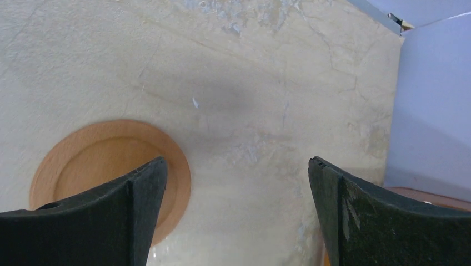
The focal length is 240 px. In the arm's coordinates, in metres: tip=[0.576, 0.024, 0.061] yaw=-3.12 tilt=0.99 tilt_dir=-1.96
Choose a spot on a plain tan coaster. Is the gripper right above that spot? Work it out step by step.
Plain tan coaster: pixel (95, 160)
Where the gripper would land: (208, 155)
Offset right in the image ≈ -0.076 m
Offset up in the image ≈ 0.001 m
Image right, in the arm's axes = (cos(yaw), sin(yaw)) = (cos(-3.12), sin(-3.12)) = (-1.000, -0.022)
Image up, in the arm's axes = (-sin(yaw), cos(yaw)) = (0.022, -1.000)
Move = offset right × image right + offset up × image up = -0.076 × (-1.000, -0.022) + 0.001 × (0.022, -1.000) = (0.076, 0.001) m
New position = tip + move = (0.576, 0.024) + (0.076, 0.001) = (0.652, 0.025) m
Length of the move = √(0.076² + 0.001²) = 0.076 m
Lined up (within 0.02 m)? 0.076 ≥ 0.02, so no
